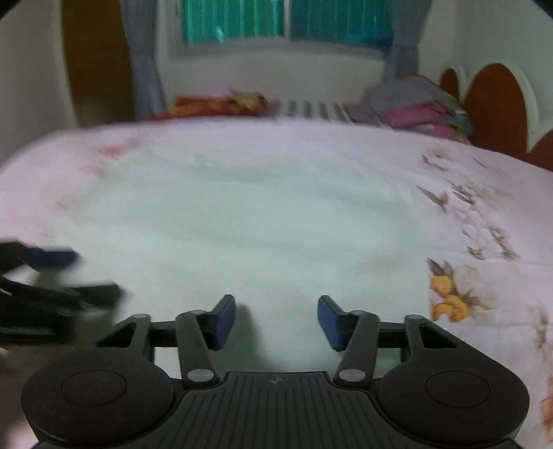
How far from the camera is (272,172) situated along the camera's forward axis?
287 millimetres

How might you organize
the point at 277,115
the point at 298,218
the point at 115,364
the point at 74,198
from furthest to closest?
the point at 277,115, the point at 74,198, the point at 298,218, the point at 115,364

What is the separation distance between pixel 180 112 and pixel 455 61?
1.721m

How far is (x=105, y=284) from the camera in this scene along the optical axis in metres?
0.150

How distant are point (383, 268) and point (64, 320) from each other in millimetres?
228

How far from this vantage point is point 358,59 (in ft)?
4.437

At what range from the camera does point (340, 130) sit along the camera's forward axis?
396mm

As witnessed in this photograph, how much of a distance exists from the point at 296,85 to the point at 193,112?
0.823m

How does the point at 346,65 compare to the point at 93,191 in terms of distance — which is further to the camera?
the point at 346,65

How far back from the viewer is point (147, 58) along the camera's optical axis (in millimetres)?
1313

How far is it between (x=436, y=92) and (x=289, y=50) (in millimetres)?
983

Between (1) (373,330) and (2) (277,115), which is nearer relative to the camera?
(1) (373,330)

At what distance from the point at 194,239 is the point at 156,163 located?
0.583 feet

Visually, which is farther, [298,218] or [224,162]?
[224,162]

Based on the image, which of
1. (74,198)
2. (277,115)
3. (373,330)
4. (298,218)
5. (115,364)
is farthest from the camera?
(277,115)

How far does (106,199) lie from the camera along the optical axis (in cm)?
25.7

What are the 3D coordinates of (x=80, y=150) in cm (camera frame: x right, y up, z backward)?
(-39.9, 18.0, -38.5)

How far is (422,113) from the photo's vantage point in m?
0.978

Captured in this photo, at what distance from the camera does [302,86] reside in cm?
152.4

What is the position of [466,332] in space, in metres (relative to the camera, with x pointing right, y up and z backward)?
(0.138, -0.068, -0.140)

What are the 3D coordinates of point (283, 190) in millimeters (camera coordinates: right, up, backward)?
(7, 50, -260)

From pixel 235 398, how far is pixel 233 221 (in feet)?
0.610

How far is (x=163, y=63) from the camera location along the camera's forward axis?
1424 mm
